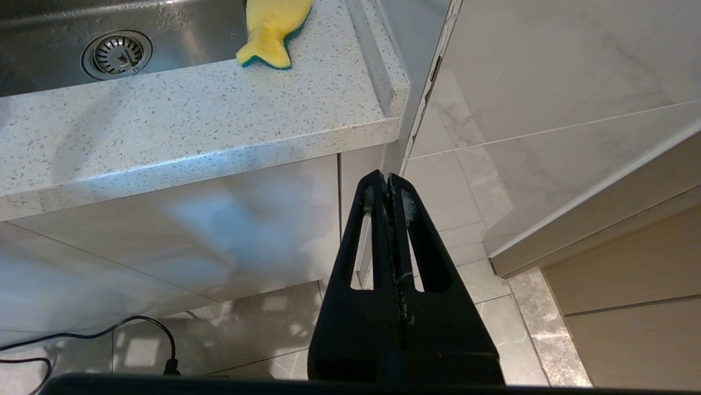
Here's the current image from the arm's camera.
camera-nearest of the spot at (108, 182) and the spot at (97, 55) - the spot at (108, 182)
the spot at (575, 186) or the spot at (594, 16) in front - the spot at (594, 16)
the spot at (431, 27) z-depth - 20.9cm
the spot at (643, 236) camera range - 68.5cm
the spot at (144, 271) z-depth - 59.0cm
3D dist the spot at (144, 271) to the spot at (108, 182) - 36.1cm
